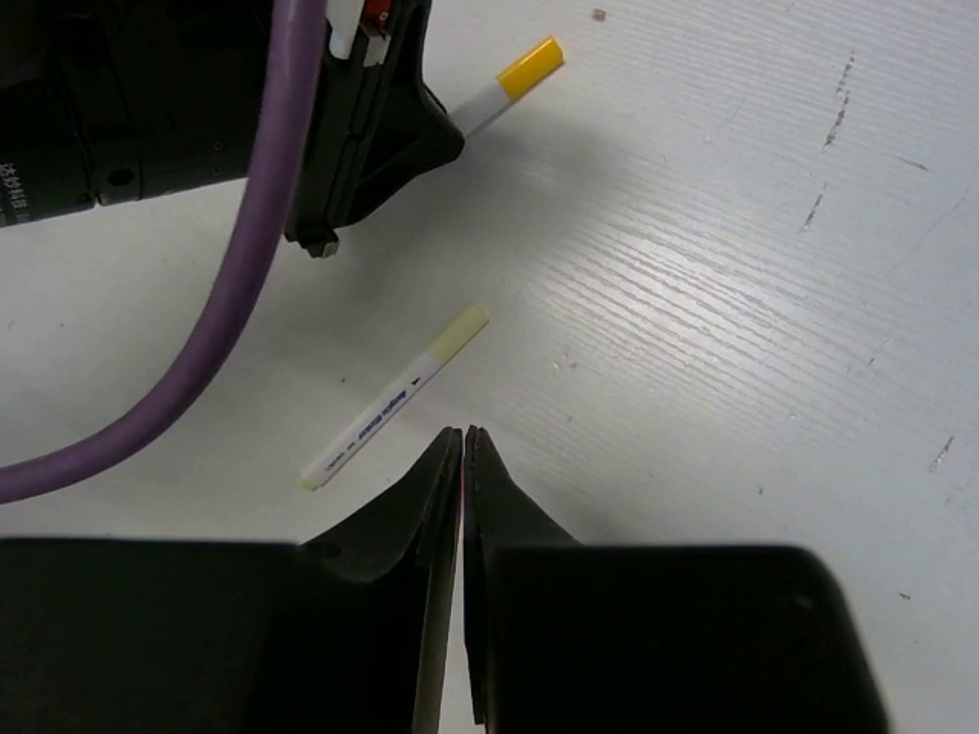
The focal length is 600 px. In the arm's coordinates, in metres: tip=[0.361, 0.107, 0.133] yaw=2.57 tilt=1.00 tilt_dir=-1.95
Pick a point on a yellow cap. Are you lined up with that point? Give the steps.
Yellow cap: pixel (545, 60)
Going straight down, the gripper lands at: (552, 435)
Gap right in the picture ≈ -0.002 m
Gap up in the picture ≈ 0.169 m
Picture right, in the arm's axes = (cos(yaw), sin(yaw)) = (cos(2.57), sin(2.57)) = (-0.841, 0.541)
Picture up, in the arm's axes = (-sin(yaw), cos(yaw)) = (-0.541, -0.841)
Move = gap right × picture right + gap up × picture up = -0.002 × (-0.841, 0.541) + 0.169 × (-0.541, -0.841) = (-0.090, -0.143) m
Target = tip + move = (0.361, 0.107) + (-0.090, -0.143) = (0.271, -0.036) m
Length of the move = √((-0.090)² + (-0.143)²) = 0.169 m
Lined up (within 0.02 m)? 0.169 ≥ 0.02, so no
